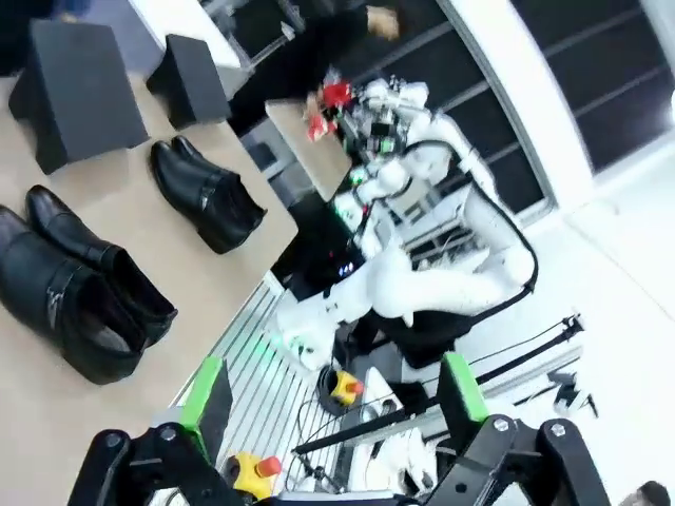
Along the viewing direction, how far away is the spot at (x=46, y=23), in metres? It's 0.384 m away.
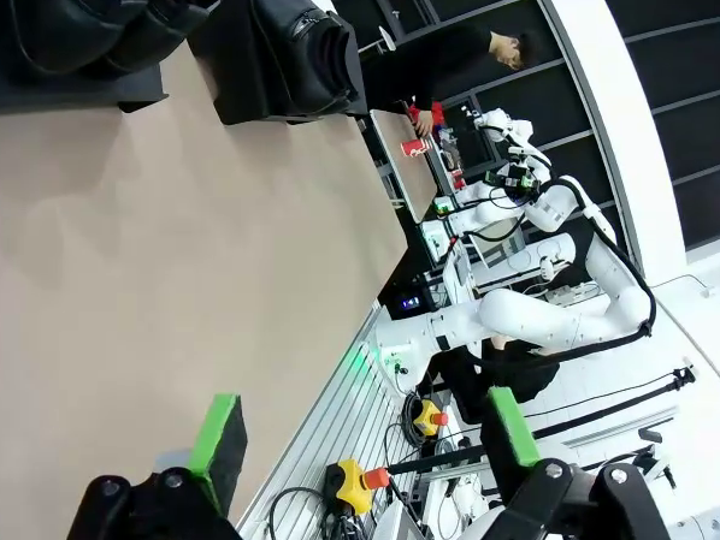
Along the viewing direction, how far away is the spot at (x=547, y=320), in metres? It's 0.963 m away.
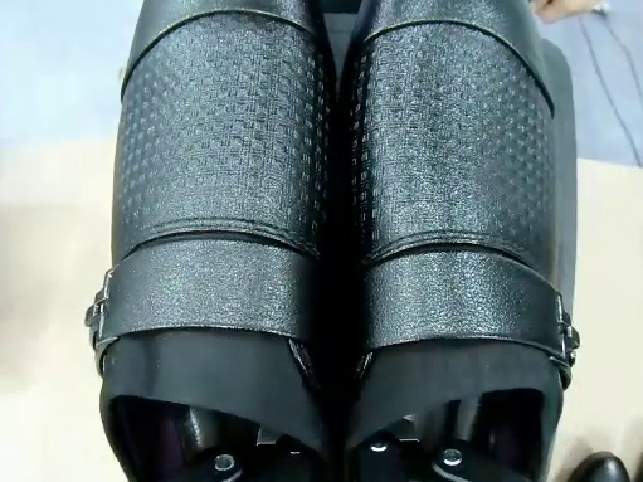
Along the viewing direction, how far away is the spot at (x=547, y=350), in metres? It's 0.102 m away.
